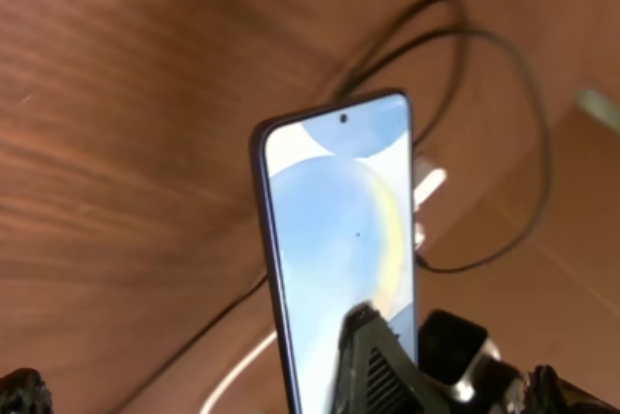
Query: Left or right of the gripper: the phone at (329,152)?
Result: right
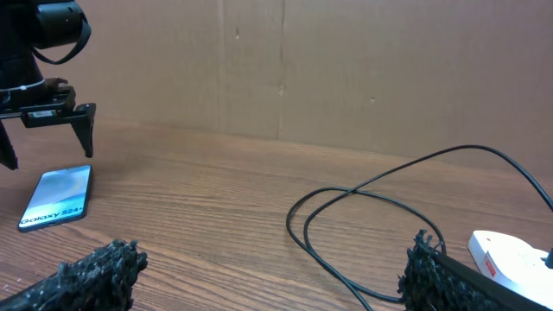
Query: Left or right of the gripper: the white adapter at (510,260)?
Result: right
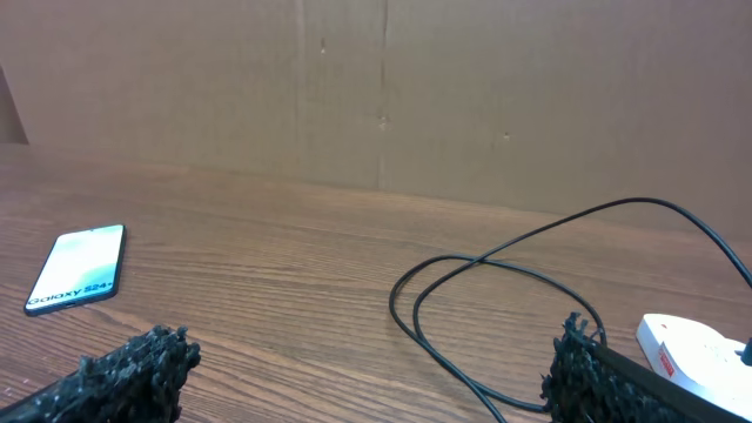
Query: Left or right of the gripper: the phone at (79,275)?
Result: left
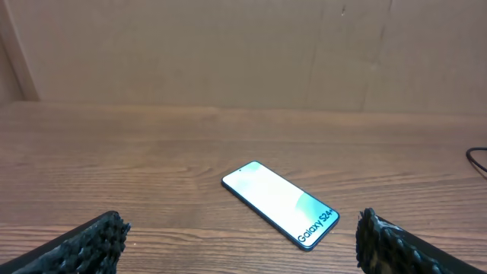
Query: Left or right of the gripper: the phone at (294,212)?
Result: right
